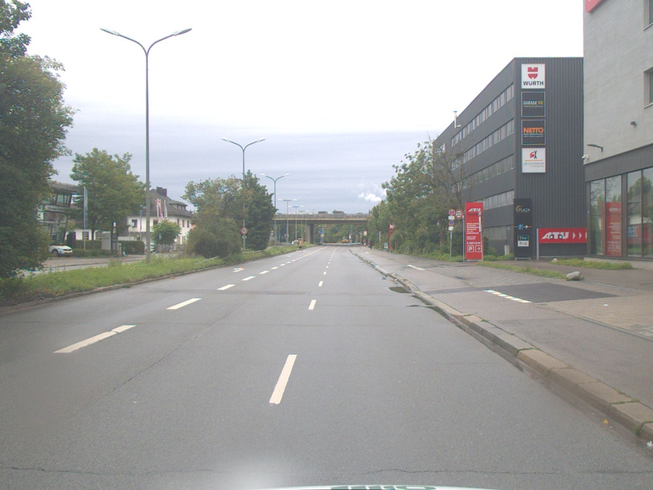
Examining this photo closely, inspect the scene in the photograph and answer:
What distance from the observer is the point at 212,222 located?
4299 cm

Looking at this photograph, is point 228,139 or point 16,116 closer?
point 16,116

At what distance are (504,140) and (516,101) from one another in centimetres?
340

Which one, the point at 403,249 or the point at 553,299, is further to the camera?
the point at 403,249

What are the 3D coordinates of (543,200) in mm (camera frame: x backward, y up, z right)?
(-41555, 2706, 13817)

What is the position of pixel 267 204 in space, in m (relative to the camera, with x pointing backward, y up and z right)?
(-66.42, 3.88, -5.96)

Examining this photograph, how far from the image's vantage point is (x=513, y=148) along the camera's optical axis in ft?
138

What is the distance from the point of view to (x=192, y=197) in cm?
4833

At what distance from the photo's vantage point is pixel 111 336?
35.4 ft

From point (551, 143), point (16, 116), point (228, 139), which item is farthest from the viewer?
point (228, 139)

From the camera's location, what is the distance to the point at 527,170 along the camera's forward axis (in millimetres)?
41499

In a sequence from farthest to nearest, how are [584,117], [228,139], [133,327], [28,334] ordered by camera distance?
[228,139]
[584,117]
[133,327]
[28,334]

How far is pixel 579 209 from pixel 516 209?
419 cm

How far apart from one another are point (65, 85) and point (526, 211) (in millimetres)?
32888

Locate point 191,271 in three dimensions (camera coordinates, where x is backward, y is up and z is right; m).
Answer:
(-31.83, -1.20, -6.46)

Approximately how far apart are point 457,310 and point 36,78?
32.9 feet

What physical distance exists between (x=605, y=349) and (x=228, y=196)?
40.9 metres

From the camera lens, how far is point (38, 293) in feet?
53.4

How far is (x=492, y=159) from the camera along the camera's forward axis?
47923 millimetres

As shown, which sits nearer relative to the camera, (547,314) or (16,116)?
(547,314)

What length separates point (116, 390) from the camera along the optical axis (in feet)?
22.7

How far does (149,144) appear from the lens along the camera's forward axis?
29926 mm

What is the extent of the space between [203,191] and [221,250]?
7.79 m
